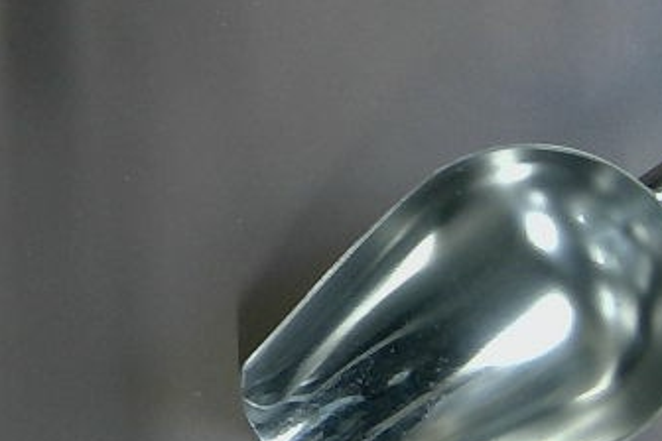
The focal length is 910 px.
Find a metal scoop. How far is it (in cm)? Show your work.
Position in the image: (483, 335)
Opposite edges: (509, 145), (638, 430)
Span in the image = sqrt((638 - 509)^2 + (430 - 145)^2) = 313 px
Real span: about 9.6 cm
Depth = focal length * real span / span in the image = 910 * 9.6 / 313 = 27.9 cm
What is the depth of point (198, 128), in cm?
32.2
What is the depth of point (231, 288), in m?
0.317
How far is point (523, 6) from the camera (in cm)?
32.4
